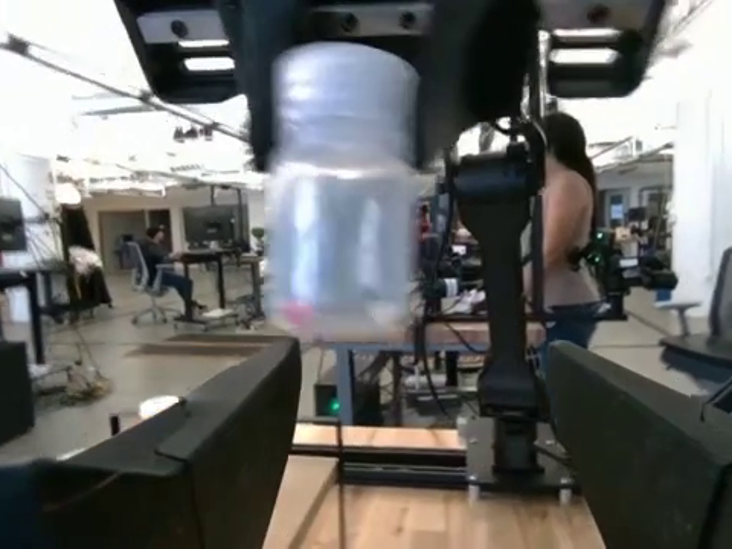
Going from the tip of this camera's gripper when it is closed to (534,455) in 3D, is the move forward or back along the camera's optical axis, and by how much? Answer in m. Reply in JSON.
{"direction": "forward", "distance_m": 0.491}

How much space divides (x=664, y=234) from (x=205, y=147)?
4450 millimetres

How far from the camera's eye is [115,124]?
497.5 centimetres

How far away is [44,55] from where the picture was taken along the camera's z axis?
4243 millimetres

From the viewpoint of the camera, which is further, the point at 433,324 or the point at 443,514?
the point at 433,324

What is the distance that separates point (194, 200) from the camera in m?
5.25

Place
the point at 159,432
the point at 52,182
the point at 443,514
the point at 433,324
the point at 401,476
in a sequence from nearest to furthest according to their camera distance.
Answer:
the point at 159,432 < the point at 443,514 < the point at 401,476 < the point at 433,324 < the point at 52,182

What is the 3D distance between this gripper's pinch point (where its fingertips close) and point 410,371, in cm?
281.8

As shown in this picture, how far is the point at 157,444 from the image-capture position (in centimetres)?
6.2

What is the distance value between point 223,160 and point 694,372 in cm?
454.2

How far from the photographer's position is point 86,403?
139.89 inches

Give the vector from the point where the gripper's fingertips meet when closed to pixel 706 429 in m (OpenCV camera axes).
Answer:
(0.032, 0.002, -0.043)

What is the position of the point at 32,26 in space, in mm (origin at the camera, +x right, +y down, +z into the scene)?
(-2596, -1935, 3959)

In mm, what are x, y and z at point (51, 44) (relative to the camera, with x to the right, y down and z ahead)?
(-2632, -1923, 4239)

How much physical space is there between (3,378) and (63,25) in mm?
2788

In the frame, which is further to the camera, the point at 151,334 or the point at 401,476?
the point at 151,334

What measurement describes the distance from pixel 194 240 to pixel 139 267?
2.041ft

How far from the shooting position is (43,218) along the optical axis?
460.9 centimetres

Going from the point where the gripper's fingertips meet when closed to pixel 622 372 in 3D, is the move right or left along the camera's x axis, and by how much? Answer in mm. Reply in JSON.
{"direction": "right", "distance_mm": 31}

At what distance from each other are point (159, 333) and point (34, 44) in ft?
9.38

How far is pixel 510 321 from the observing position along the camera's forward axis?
57.9 cm

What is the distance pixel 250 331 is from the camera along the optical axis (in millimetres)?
5285

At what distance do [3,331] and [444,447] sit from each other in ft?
13.87

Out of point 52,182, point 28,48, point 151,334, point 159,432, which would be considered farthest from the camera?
point 151,334

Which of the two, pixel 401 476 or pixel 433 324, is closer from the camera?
pixel 401 476

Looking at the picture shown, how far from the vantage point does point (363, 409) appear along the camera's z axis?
2.00m

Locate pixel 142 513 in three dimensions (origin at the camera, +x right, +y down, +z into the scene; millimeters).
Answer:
(-21, 23, 47)
